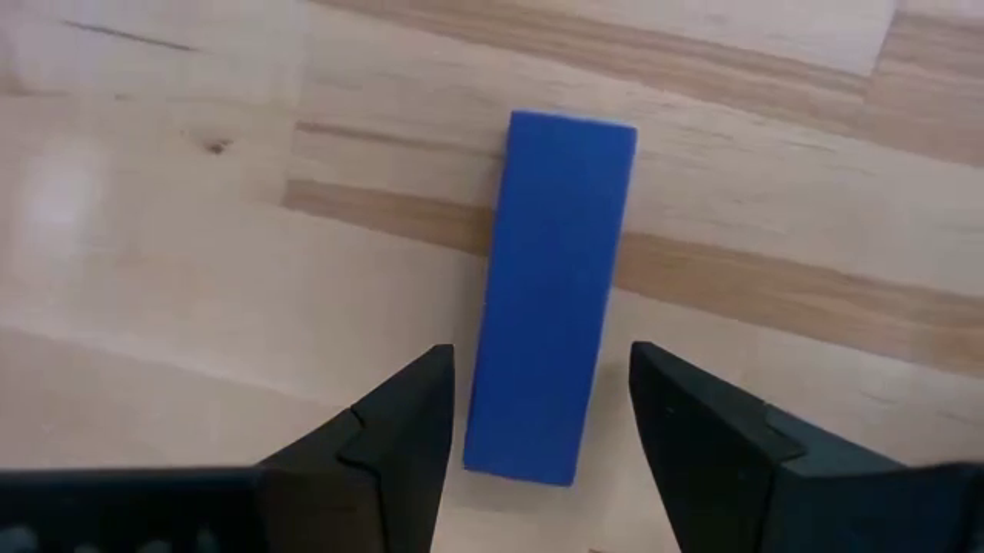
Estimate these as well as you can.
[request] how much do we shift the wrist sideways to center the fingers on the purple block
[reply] left: 1 mm
